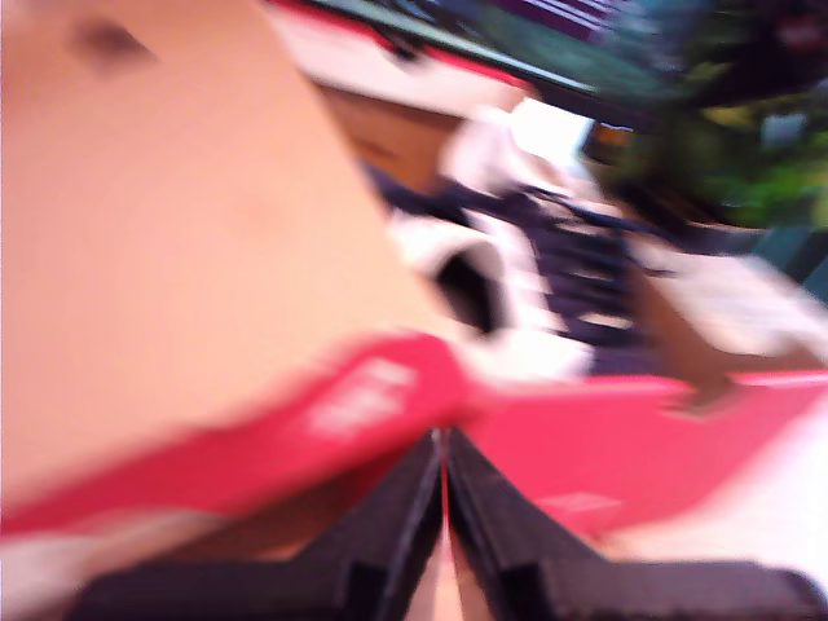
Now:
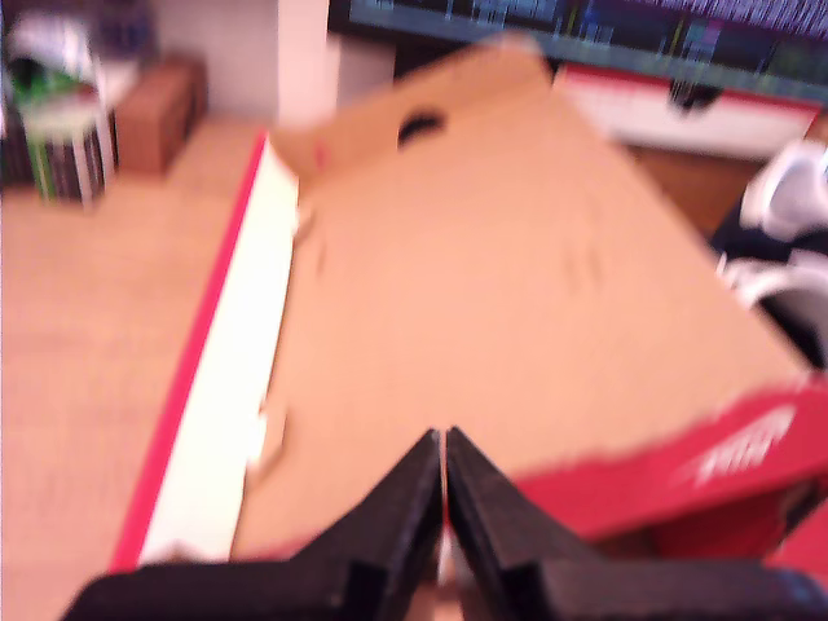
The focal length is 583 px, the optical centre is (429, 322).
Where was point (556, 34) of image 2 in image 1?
out of view
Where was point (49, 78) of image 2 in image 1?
out of view
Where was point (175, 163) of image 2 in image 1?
out of view
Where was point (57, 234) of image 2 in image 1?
out of view
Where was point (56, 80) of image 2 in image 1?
out of view
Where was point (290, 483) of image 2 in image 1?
out of view
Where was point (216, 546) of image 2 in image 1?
out of view
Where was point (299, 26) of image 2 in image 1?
out of view
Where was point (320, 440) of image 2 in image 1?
out of view
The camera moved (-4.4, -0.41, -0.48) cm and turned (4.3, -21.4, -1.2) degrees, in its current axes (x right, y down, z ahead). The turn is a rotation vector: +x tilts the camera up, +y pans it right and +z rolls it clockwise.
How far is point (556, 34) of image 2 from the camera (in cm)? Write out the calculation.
In image 1: out of view, so can't triangulate
Depth: about 42.4 cm
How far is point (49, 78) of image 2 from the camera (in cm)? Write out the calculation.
In image 1: out of view, so can't triangulate
Depth: about 38.1 cm
